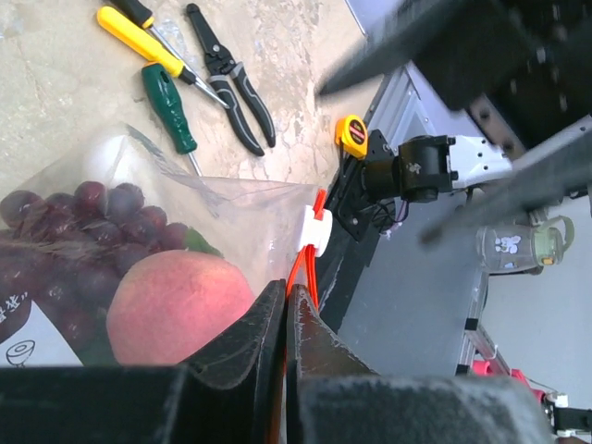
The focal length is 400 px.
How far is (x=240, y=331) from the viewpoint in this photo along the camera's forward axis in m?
0.095

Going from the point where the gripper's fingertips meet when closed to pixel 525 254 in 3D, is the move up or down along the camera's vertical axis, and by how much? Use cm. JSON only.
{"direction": "down", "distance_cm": 5.0}

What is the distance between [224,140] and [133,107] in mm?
104

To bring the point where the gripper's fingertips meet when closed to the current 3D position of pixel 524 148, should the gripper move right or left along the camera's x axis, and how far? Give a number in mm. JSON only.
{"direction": "right", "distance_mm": 118}

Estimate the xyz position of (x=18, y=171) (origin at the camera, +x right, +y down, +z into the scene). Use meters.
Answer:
(-0.209, -0.038, 0.306)

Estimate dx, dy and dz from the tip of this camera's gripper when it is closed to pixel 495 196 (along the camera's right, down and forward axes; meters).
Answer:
(0.081, -0.035, 0.005)

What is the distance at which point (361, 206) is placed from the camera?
2.004 ft

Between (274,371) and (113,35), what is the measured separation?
386 mm

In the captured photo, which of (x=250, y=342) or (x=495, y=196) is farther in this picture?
(x=495, y=196)

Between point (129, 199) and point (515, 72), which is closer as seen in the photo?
point (515, 72)

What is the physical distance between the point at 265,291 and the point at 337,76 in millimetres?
92

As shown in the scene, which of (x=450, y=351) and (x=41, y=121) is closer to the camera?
(x=41, y=121)

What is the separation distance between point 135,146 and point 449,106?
0.281m

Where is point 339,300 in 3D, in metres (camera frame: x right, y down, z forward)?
(0.061, 0.110, 0.561)

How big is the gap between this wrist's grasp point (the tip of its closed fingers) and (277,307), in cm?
3.5

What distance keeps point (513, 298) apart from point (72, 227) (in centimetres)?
269.2

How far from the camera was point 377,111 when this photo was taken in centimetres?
69.5

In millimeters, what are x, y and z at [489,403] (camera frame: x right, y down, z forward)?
(15, 14, 31)

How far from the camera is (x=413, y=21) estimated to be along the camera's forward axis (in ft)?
0.512

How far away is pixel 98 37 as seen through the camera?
35.8 centimetres

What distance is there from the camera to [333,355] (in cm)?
8.0

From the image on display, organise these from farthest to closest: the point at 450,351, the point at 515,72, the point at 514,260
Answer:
the point at 514,260, the point at 450,351, the point at 515,72

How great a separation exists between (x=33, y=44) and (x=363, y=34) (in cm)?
53.5

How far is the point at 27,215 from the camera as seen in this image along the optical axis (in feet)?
0.997

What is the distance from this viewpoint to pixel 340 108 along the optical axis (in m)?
0.621

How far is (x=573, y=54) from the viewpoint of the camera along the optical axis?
164 millimetres

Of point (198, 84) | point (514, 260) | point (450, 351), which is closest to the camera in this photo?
point (198, 84)
